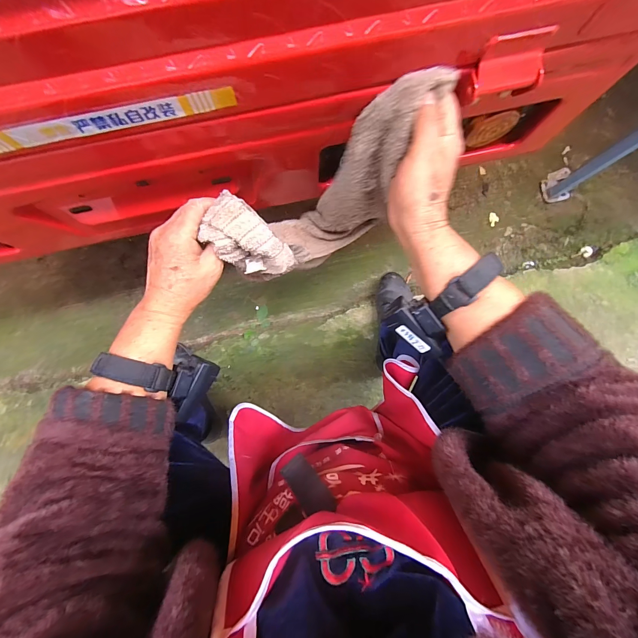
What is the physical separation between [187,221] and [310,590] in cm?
31.2

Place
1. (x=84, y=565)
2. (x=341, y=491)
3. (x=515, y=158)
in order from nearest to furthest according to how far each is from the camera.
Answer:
1. (x=84, y=565)
2. (x=341, y=491)
3. (x=515, y=158)

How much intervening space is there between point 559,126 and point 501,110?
0.099 meters

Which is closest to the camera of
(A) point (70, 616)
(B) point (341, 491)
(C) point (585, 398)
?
(A) point (70, 616)

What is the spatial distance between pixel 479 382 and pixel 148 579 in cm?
31.0

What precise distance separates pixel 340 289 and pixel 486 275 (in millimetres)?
614

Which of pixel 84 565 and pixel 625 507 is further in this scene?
pixel 84 565

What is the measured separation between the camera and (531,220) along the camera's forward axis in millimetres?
905

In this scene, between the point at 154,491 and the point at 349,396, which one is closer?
the point at 154,491

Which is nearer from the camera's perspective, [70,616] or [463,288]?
[70,616]

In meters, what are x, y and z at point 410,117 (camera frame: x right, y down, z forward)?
(0.080, -0.177, 0.276)

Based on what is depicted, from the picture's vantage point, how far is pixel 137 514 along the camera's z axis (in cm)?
26.8

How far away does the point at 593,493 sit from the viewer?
184mm

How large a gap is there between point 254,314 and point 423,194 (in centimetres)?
67.9

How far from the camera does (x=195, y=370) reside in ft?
1.109

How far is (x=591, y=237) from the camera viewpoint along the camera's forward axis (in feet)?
2.912

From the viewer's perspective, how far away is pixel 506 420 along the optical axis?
0.278m

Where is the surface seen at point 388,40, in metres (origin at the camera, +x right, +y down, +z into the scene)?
(0.053, -0.214, 0.241)

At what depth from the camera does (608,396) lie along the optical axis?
0.231 metres

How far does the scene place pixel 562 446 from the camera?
0.724ft

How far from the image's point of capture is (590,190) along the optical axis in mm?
915

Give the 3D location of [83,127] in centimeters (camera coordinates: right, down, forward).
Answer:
(-19.0, -15.5, 25.3)

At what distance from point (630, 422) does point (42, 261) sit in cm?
121.7
